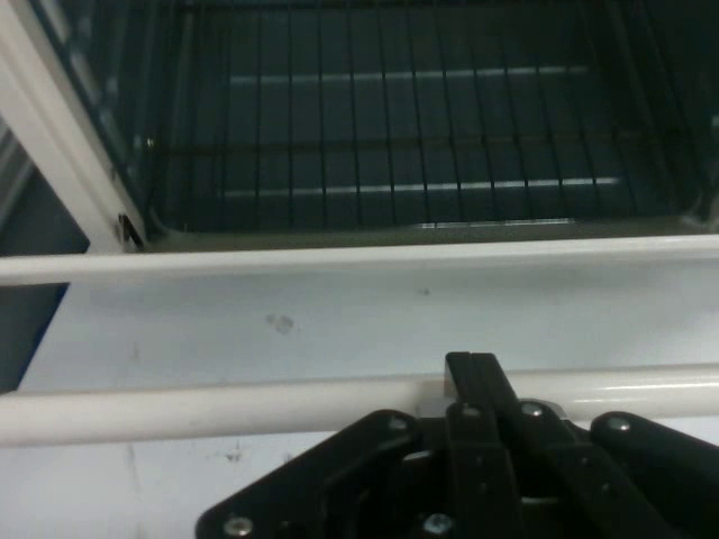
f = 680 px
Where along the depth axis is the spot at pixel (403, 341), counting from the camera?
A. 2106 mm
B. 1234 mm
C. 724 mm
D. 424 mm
D
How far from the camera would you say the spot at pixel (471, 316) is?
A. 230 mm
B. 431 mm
B
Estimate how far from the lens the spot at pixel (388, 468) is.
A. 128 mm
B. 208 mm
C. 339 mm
A
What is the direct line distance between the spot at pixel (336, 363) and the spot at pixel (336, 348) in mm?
9 mm.
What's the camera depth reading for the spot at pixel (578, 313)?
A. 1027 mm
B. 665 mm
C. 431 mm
C
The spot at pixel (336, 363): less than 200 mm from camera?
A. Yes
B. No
B
